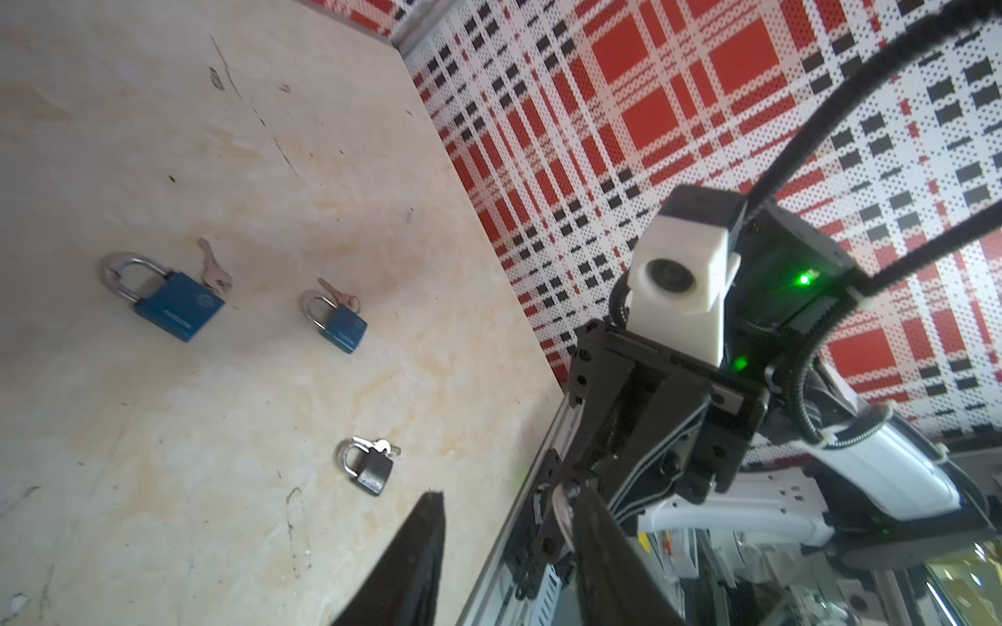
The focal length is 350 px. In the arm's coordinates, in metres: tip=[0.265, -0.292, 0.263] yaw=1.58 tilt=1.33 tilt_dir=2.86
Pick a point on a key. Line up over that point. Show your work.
Key: at (217, 279)
Where the gripper would land: (186, 590)
Gap right in the picture ≈ -0.077 m (measured in the arm's xy plane; from this camera angle, the point appears right of the landing spot)
Gap up in the picture ≈ 0.183 m
Picture right, in the arm's axes = (cos(yaw), sin(yaw)) = (cos(1.58), sin(1.58)) = (-0.009, 1.000)
Picture up, in the arm's axes = (-sin(yaw), cos(yaw)) = (-1.000, -0.009)
Move = gap right * picture right + gap up * picture up = -0.077 * (-0.009, 1.000) + 0.183 * (-1.000, -0.009) = (-0.182, -0.079) m
New position = tip + move = (0.265, -0.292) + (-0.182, -0.079) = (0.083, -0.371) m
Length of the move = sqrt((-0.182)^2 + (-0.079)^2) = 0.198 m
Lined up to begin with (within 0.02 m)? 0.198 >= 0.02, so no
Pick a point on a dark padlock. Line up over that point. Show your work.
Dark padlock: at (370, 474)
Where the gripper would land: (186, 590)
Gap right in the picture ≈ 0.097 m
Gap up in the picture ≈ 0.084 m
Picture right, in the arm's axes = (cos(yaw), sin(yaw)) = (cos(1.58), sin(1.58)) = (-0.009, 1.000)
Picture up, in the arm's axes = (-sin(yaw), cos(yaw)) = (-1.000, -0.009)
Move = gap right * picture right + gap up * picture up = 0.097 * (-0.009, 1.000) + 0.084 * (-1.000, -0.009) = (-0.085, 0.096) m
New position = tip + move = (0.265, -0.292) + (-0.085, 0.096) = (0.180, -0.196) m
Length of the move = sqrt((-0.085)^2 + 0.096^2) = 0.128 m
Lined up to begin with (within 0.02 m)? 0.128 >= 0.02, so no
